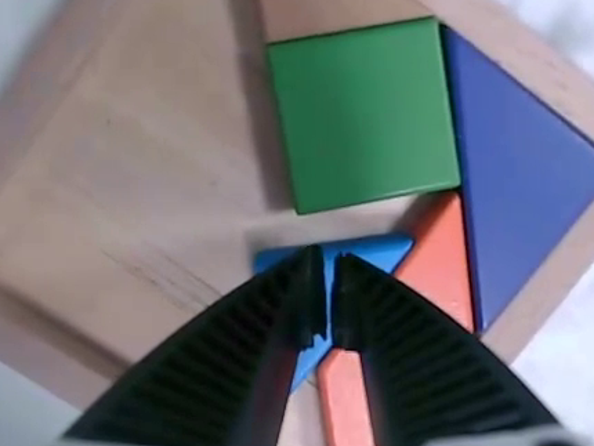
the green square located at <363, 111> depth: 123 millimeters
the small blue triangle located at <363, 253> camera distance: 131 millimeters
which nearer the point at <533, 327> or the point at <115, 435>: the point at <115, 435>
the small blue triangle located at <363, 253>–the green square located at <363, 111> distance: 30 millimeters
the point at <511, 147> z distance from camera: 124 millimeters
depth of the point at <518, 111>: 123 millimeters
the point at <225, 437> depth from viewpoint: 84 millimeters
